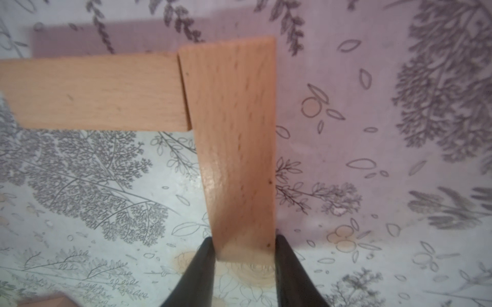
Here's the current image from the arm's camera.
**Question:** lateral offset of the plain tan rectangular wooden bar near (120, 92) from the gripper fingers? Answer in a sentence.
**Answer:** The lateral shift required before the jaws line up with the plain tan rectangular wooden bar near (120, 92) is 1.7 in left.

